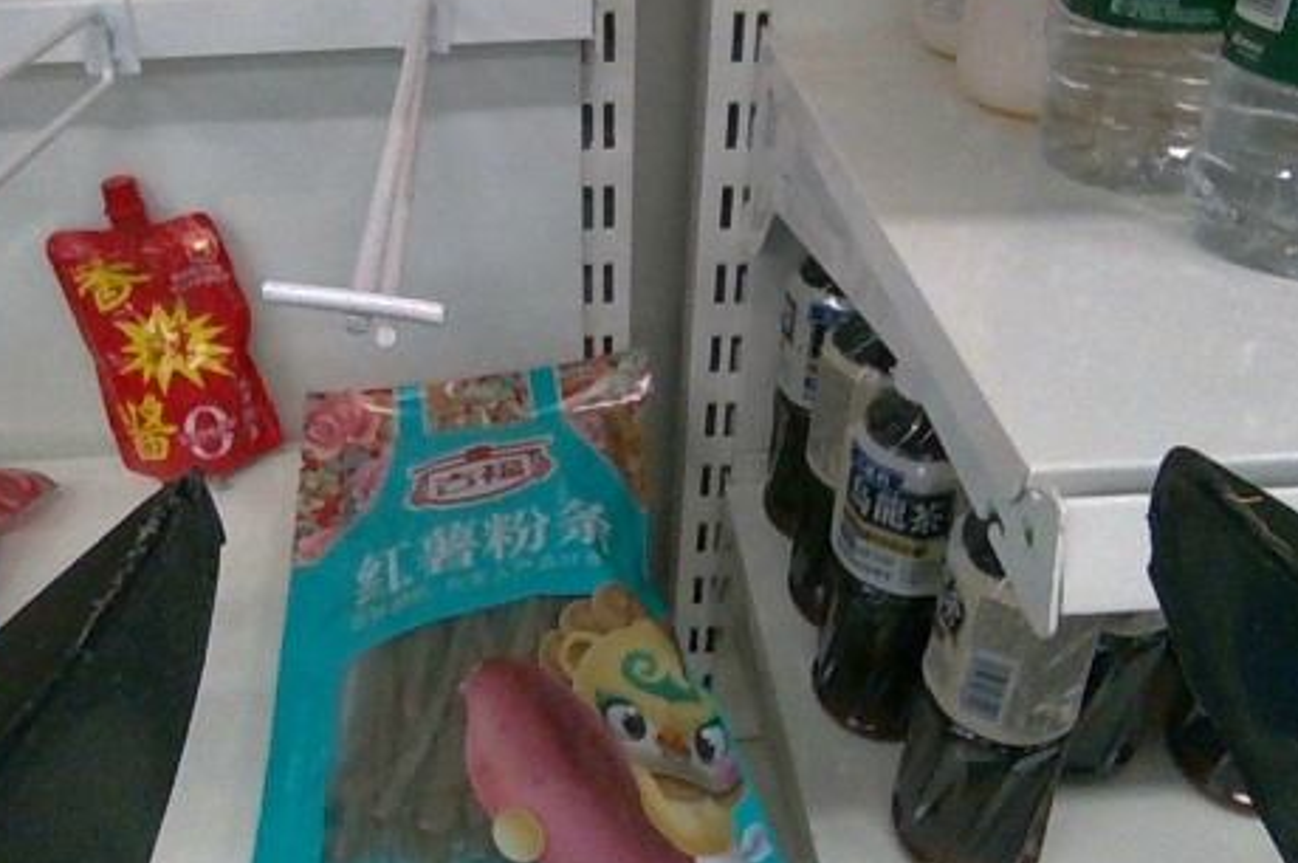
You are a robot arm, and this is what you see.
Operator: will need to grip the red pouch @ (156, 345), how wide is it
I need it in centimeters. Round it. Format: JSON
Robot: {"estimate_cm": 9}
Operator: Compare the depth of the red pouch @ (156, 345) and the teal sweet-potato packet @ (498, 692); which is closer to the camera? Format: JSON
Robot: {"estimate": "teal sweet-potato packet"}
